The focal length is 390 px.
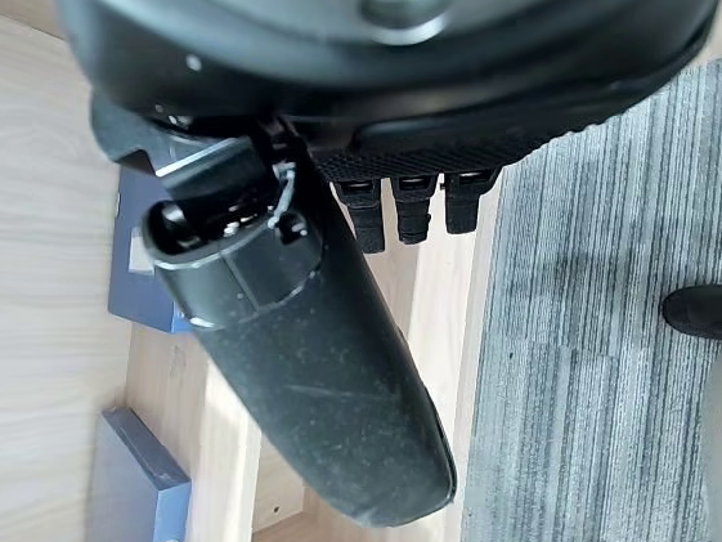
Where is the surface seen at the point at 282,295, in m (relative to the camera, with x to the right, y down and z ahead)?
(-0.012, 0.004, 0.061)

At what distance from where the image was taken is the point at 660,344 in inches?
21.50

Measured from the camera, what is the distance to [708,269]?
1.700 feet

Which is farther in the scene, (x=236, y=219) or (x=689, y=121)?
(x=689, y=121)

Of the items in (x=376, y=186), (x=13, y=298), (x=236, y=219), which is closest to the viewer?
(x=236, y=219)

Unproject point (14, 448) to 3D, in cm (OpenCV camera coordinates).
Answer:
(-43.7, 22.4, 48.6)

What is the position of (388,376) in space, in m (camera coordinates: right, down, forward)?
(0.005, 0.020, 0.072)

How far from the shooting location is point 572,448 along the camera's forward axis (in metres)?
0.611

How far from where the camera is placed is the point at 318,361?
0.066 meters

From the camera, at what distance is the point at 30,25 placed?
0.439m

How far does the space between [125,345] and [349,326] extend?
613mm

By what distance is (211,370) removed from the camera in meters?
0.417

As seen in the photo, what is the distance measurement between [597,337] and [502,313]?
0.149 meters

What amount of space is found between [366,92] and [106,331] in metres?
0.622

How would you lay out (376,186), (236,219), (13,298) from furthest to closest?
(13,298) > (376,186) > (236,219)

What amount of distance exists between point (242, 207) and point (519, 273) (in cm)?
68.4

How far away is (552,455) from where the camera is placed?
24.72 inches

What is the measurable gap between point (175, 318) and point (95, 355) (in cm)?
20.8

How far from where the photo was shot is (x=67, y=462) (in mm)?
529

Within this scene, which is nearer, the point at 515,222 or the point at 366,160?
the point at 366,160

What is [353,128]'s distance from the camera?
0.195 feet

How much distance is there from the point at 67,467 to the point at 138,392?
0.133 meters

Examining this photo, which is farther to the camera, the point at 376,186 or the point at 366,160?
the point at 376,186
